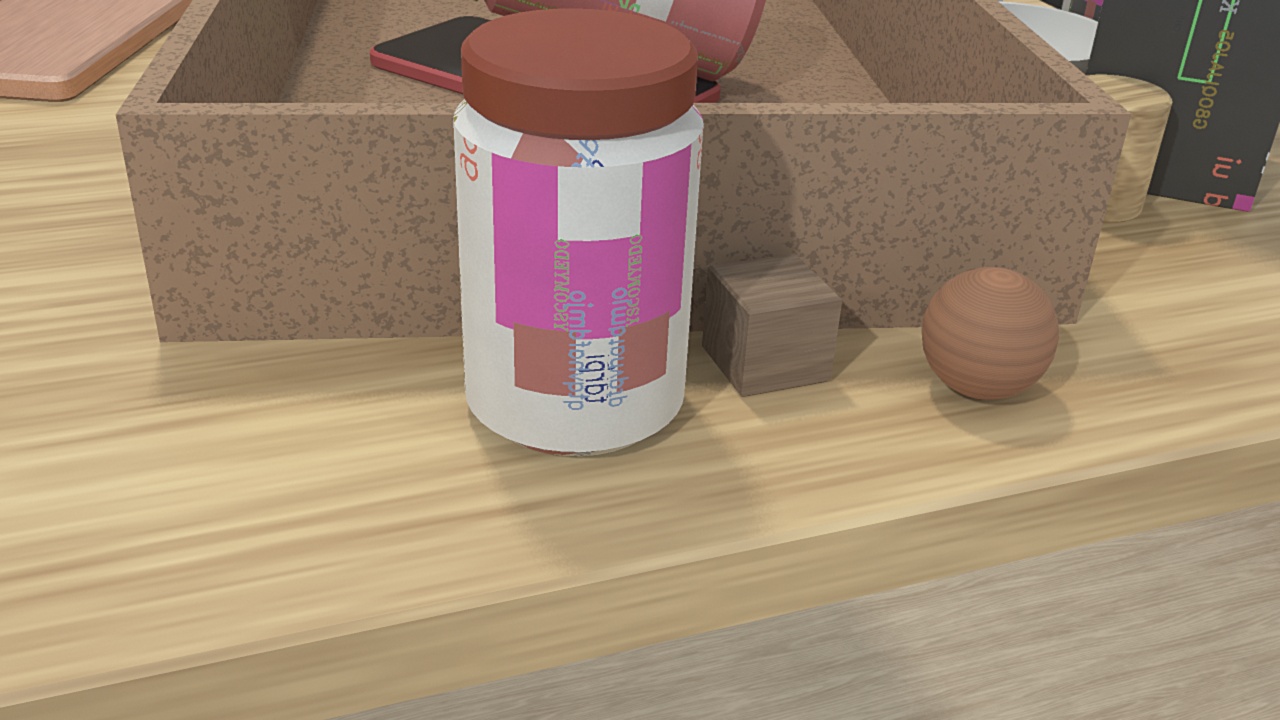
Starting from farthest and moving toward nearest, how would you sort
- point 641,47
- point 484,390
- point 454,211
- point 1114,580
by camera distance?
point 1114,580 > point 454,211 > point 484,390 > point 641,47

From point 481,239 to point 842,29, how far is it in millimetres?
406

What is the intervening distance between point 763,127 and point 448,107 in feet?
0.306

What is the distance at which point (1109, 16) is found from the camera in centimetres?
48.6

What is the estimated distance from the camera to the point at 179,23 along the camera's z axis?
418 millimetres

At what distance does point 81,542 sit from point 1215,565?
1.675 meters

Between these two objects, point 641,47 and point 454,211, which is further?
point 454,211

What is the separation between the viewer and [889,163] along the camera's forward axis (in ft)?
1.253

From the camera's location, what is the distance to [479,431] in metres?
0.355

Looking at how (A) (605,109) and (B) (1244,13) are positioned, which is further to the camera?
(B) (1244,13)

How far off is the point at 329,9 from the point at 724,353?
1.309 ft

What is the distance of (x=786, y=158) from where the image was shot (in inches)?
14.85

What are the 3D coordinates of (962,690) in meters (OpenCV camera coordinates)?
(0.384, 0.393, 1.478)

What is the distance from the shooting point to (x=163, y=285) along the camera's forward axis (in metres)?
0.378

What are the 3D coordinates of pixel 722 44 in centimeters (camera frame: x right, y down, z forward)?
(3.6, -13.8, 54.2)

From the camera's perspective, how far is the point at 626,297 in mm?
316

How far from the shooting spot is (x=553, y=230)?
0.995ft

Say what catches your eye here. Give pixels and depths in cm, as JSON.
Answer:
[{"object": "block", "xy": [770, 324], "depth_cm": 36.4}]
